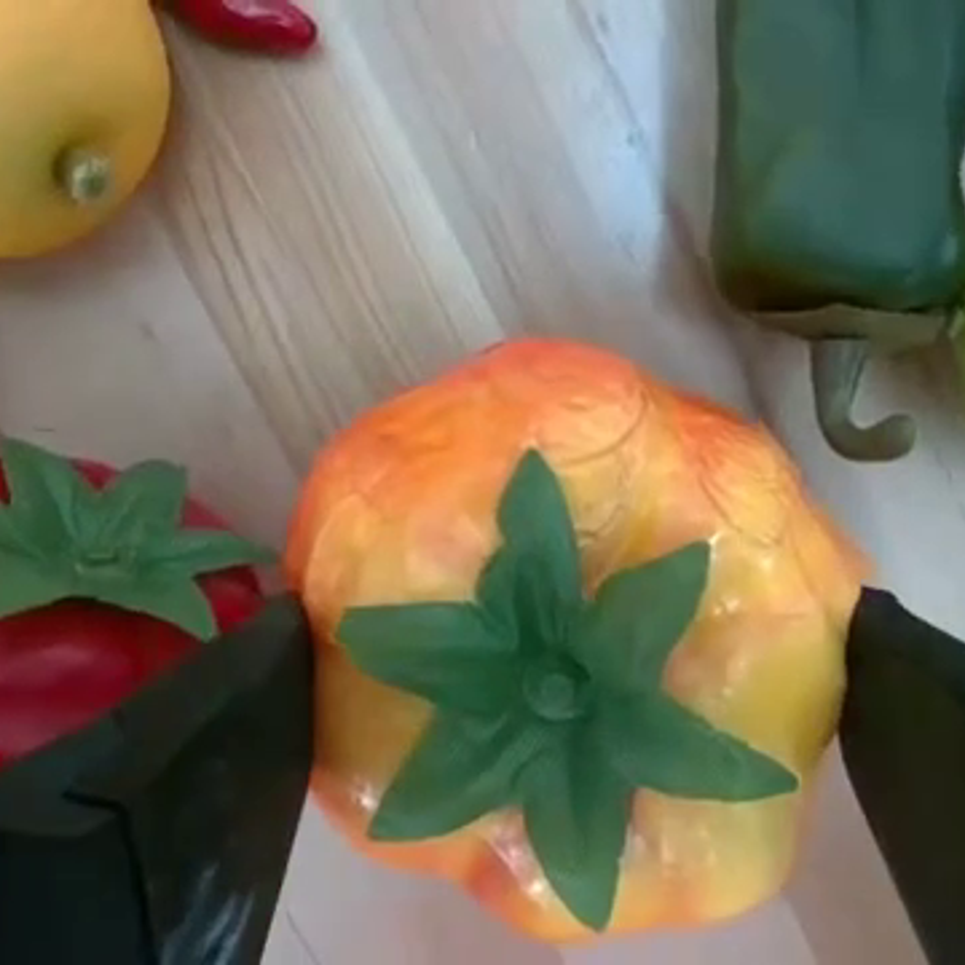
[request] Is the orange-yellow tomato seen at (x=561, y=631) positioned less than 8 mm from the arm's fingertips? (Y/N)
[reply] N
